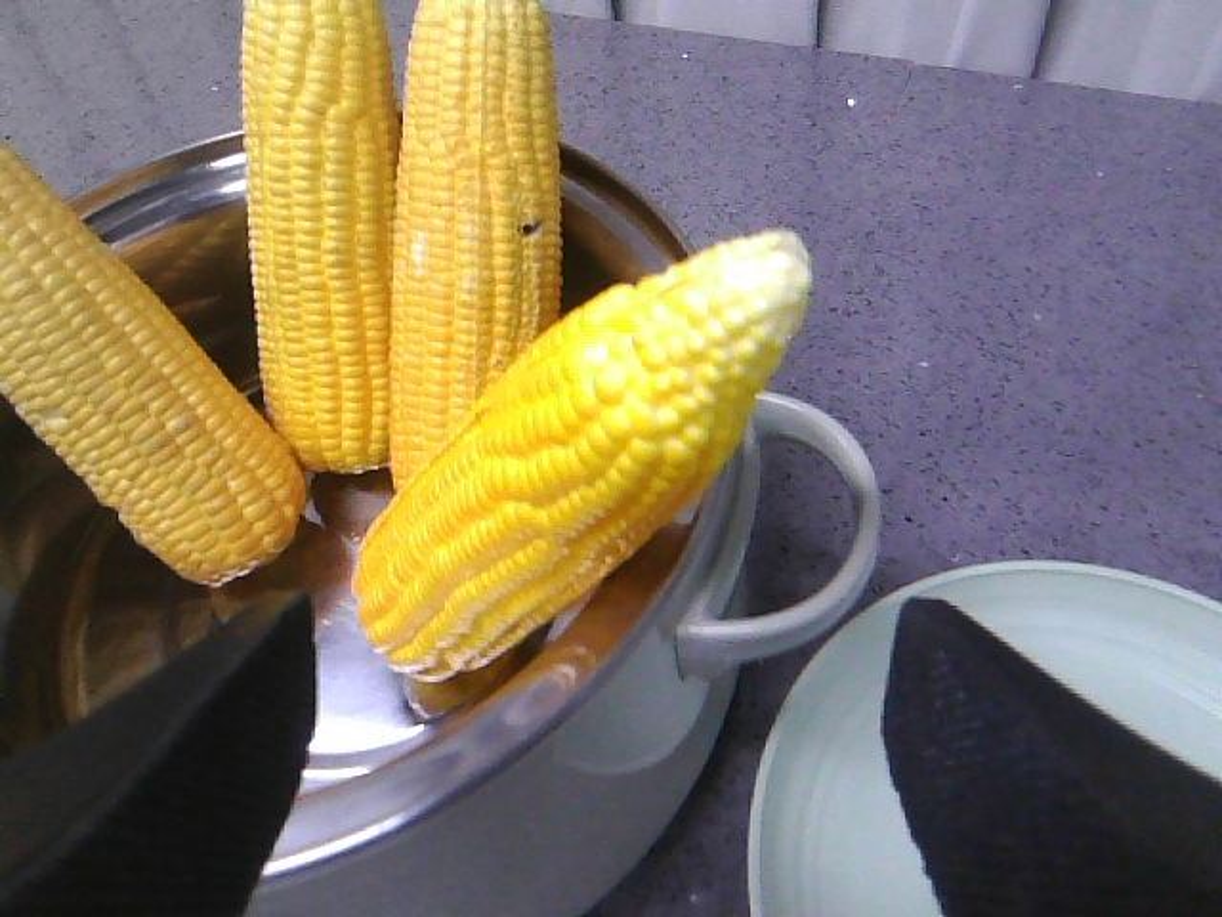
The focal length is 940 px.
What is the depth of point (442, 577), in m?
0.220
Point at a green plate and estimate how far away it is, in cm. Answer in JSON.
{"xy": [1131, 640], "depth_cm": 31.2}
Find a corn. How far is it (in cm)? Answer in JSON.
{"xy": [613, 421], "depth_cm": 16.9}
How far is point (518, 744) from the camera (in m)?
0.189
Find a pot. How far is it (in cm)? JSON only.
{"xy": [516, 803], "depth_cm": 20.3}
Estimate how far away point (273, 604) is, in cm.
11.0
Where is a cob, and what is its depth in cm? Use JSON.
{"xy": [319, 119], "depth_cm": 27.3}
